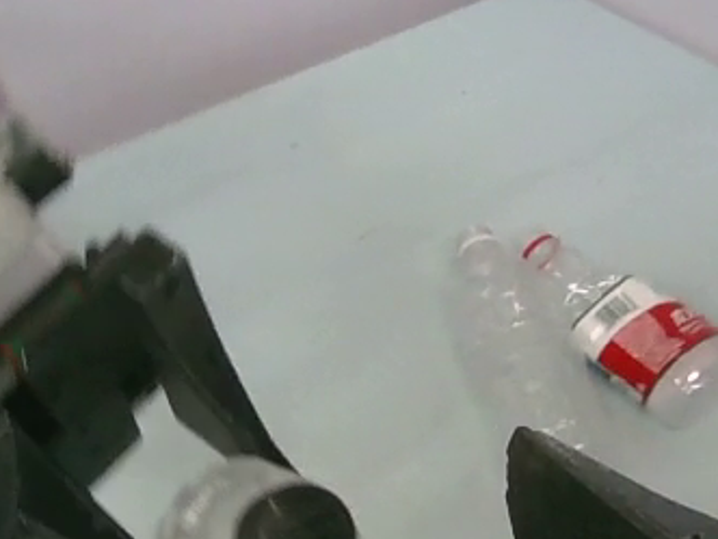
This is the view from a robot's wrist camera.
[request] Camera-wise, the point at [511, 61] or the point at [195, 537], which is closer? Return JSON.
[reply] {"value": "point at [195, 537]"}
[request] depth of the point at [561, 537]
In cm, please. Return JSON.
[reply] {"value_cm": 12.1}
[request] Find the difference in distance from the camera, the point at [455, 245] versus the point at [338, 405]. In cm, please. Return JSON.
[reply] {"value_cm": 10.8}
